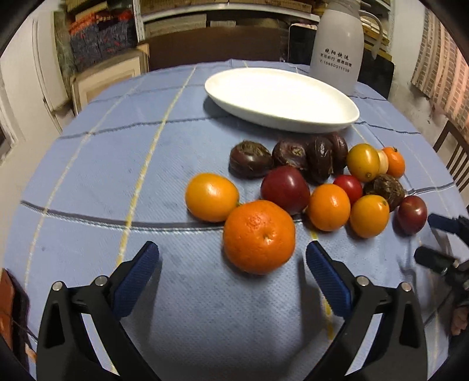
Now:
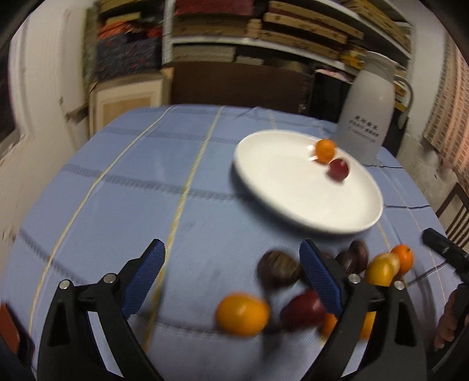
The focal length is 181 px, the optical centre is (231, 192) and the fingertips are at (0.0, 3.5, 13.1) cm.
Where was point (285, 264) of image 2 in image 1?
[253, 147]
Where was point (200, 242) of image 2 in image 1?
[175, 152]
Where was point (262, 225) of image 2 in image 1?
[235, 131]
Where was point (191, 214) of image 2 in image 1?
[168, 135]
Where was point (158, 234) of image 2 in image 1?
[138, 155]
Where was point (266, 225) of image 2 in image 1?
[239, 131]
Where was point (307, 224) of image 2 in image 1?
[280, 123]
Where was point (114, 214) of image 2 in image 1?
[100, 154]
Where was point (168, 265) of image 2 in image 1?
[146, 175]
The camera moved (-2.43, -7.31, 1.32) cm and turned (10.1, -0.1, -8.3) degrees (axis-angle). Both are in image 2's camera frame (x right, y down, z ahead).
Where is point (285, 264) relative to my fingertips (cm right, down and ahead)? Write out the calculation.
Same point in image 1: (253, 147)
Lens distortion: too large to triangulate
Depth ≈ 14.9 cm
Right of the camera ≈ 4.9 cm
Down from the camera ≈ 6.5 cm
From the fingertips = (right, down, depth) − fingertips = (4.9, 6.5, 14.9) − (0.0, 3.5, 13.1) = (4.9, 3.0, 1.8) cm
Is that point where the fingertips would close? no
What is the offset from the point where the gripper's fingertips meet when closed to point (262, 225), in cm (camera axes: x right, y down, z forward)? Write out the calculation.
Same point in image 1: (235, 131)
Lens distortion: small
Corrected for the turn = (235, 131) rotated by (-10.1, 0.1, 8.3) degrees = (241, 166)
Disparity in y = 166 − 225 = -59 px
Pixels from centre = 166 − 192 = -26 px
Depth = (focal length × move down − pixels from centre × move ahead) / disparity = (181 × (-7.31) − (-26) × 1.32) / (-59) = (-1323.11 − (-34.32)) / (-59) = -1288.79 / (-59) = 21.8 cm
Right of the camera = (x − centre x) × depth / focal length = (262 − 231) × 21.8 / 181 = 3.7 cm
Down from the camera = (y − centre y) × depth / focal length = (225 − 192) × 21.8 / 181 = 4.0 cm
From the fingertips = (right, down, depth) − fingertips = (3.7, 4.0, 21.8) − (0.0, 3.5, 13.1) = (3.7, 0.5, 8.7) cm
Is that point where the fingertips would close? no
